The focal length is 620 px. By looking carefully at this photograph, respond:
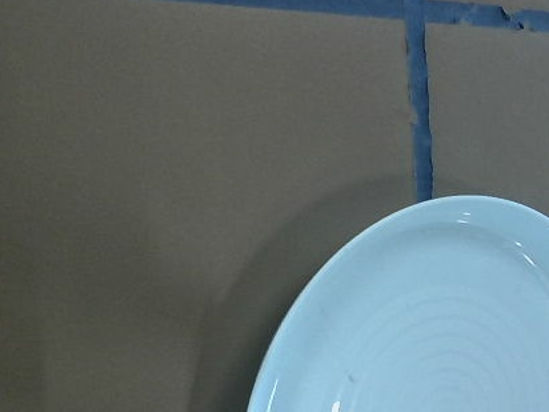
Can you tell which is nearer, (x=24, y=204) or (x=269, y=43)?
(x=24, y=204)

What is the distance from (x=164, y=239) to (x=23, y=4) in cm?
8.8

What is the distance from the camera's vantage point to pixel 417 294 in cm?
25.0

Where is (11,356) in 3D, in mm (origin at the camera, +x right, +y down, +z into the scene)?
(-82, 47, 200)

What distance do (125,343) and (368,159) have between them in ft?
0.372

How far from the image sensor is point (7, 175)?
7.83 inches

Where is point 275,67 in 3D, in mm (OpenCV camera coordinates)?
(0, -52, 231)

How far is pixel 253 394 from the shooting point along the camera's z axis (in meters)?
0.210

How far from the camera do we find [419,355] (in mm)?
251

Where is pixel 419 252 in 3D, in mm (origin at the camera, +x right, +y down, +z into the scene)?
(58, 19, 248)

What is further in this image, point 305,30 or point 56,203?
point 305,30

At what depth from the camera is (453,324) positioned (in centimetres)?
25.7

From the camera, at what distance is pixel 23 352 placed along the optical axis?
20.1 centimetres

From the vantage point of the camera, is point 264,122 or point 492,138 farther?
point 492,138

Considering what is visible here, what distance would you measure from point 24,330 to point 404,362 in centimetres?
14.1

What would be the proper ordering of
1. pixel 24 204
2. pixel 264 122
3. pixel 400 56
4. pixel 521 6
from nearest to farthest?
1. pixel 24 204
2. pixel 264 122
3. pixel 400 56
4. pixel 521 6

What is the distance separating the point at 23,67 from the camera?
0.200 meters

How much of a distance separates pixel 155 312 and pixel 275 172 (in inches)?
2.58

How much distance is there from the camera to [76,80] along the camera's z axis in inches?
8.10

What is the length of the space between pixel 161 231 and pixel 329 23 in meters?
0.103

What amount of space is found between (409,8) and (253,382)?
16.2 cm

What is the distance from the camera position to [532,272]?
0.270 meters

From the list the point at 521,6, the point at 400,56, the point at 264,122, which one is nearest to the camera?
the point at 264,122
